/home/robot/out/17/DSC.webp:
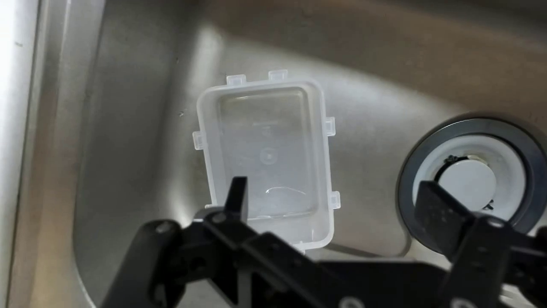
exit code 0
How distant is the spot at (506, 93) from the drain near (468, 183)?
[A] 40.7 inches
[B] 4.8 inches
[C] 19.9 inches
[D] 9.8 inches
[B]

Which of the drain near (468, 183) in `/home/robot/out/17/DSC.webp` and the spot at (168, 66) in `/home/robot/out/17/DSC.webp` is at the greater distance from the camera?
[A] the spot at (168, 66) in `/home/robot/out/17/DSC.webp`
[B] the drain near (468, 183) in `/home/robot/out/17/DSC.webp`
[B]

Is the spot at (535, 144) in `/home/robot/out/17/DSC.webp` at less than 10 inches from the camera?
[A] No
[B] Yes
[A]

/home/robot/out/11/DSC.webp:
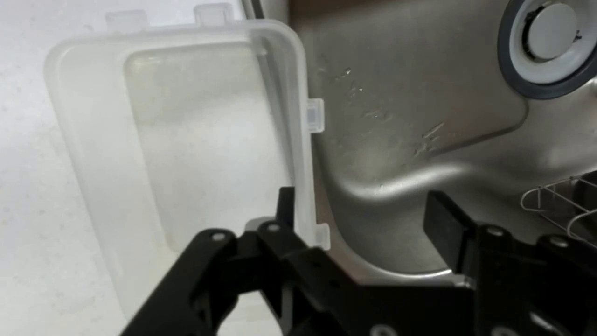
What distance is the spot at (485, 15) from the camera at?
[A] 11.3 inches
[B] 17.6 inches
[B]

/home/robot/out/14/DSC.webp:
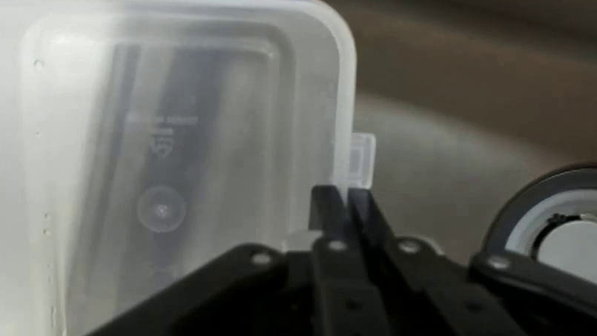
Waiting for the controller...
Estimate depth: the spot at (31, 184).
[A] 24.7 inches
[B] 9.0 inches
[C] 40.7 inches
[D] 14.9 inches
[B]

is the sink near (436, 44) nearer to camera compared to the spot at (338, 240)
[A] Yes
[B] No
[B]

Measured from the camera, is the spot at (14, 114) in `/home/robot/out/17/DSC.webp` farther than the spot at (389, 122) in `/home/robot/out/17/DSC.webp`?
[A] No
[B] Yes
[A]

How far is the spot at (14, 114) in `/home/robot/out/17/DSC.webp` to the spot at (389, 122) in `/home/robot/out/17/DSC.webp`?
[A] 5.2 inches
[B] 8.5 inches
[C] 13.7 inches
[C]

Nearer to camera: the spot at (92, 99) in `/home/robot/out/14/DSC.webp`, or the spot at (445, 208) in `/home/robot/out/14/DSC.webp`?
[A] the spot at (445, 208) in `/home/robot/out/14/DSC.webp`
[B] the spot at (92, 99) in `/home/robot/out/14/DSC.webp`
[B]

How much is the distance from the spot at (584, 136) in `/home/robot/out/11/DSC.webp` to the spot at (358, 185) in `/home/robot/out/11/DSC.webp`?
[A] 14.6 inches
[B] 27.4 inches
[A]

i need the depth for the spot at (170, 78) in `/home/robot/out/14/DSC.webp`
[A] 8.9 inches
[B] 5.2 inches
[A]

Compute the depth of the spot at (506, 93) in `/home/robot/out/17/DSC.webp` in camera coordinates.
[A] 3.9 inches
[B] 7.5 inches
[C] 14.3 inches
[C]

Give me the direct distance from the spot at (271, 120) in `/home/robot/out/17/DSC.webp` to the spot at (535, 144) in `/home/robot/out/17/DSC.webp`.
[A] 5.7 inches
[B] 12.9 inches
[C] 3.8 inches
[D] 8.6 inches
[B]

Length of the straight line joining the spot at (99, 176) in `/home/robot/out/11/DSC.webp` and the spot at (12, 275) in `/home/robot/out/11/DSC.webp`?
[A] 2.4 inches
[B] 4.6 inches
[B]

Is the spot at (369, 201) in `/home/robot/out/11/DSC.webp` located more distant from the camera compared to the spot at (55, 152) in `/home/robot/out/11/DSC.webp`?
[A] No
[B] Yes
[B]

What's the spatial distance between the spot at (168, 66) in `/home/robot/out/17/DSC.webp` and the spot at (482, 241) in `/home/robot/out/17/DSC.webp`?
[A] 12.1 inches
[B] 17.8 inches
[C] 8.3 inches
[A]

